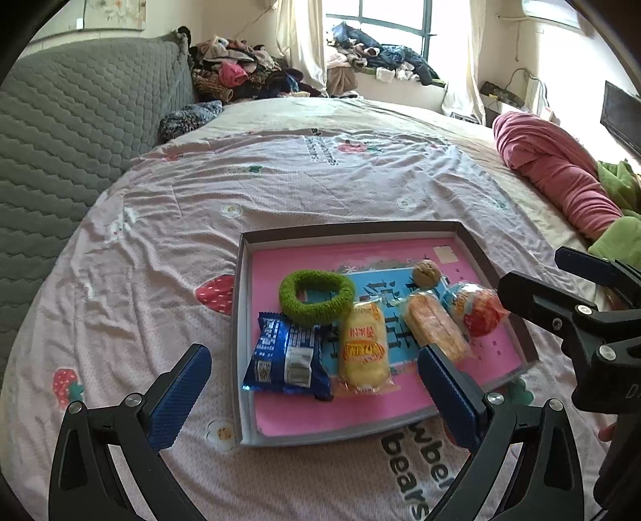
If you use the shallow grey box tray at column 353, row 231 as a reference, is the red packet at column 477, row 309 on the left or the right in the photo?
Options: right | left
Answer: right
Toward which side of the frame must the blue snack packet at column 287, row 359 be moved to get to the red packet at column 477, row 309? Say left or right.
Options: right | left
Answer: right
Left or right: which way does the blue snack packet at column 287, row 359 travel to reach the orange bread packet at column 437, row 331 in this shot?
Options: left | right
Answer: right
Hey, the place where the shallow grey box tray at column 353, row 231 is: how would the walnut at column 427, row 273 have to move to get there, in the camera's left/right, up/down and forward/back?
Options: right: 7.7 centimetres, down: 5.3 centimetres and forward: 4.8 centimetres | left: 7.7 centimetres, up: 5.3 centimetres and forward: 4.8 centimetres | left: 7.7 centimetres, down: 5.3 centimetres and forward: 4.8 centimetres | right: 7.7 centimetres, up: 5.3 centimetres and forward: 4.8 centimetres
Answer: left: 7.7 centimetres, up: 5.3 centimetres and forward: 4.8 centimetres
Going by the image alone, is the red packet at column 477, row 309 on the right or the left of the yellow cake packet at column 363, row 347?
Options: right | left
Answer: right
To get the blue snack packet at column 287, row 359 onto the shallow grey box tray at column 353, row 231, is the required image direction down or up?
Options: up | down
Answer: up
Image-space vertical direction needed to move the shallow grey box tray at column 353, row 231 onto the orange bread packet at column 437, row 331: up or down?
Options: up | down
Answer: down
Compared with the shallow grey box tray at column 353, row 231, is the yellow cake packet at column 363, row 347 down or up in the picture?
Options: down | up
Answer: down
